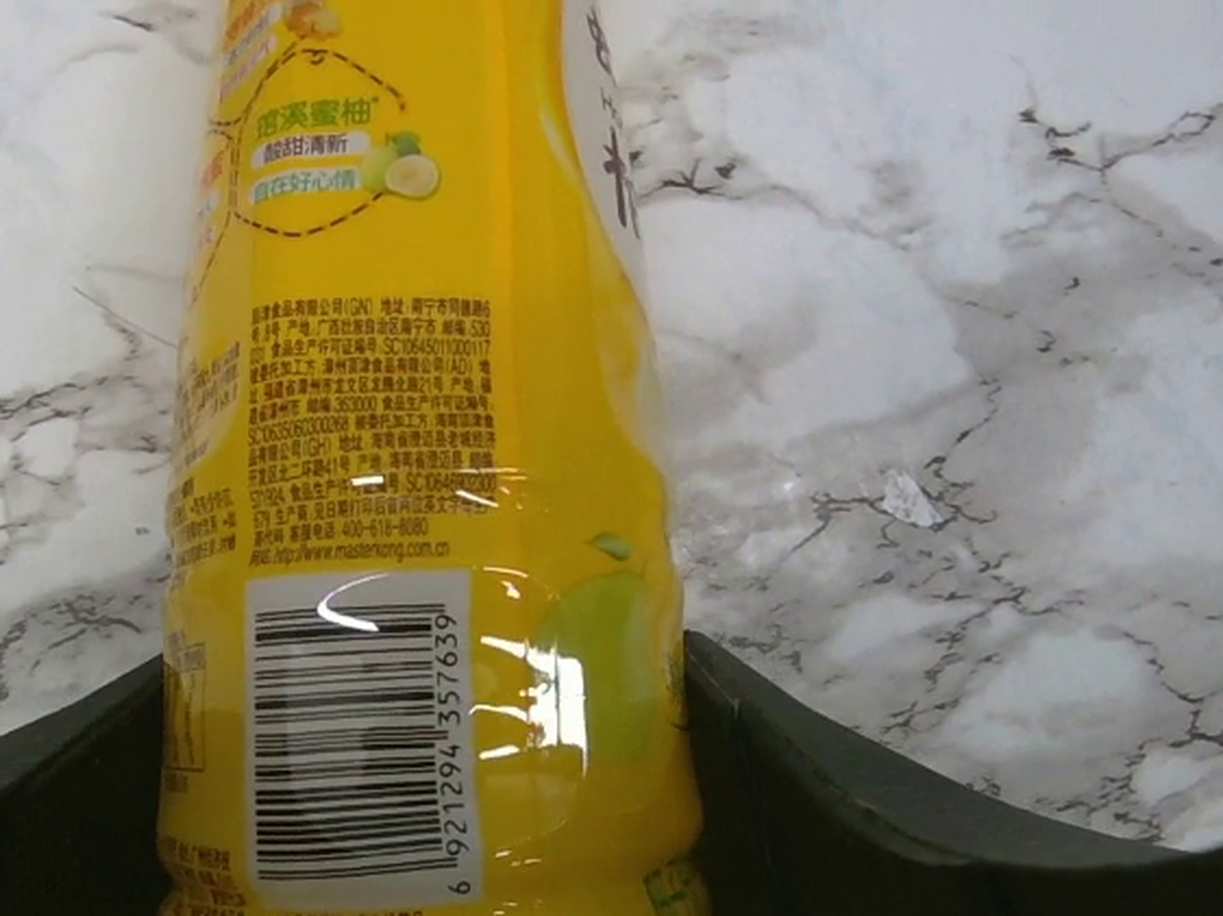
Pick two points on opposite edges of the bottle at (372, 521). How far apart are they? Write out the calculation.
True span ~ 5.7 cm
Edge pixels: (168, 521), (664, 521)
Span in pixels = 664 - 168 = 496 px
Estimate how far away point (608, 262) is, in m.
0.111
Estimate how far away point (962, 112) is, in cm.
18.7
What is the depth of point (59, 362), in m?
0.160
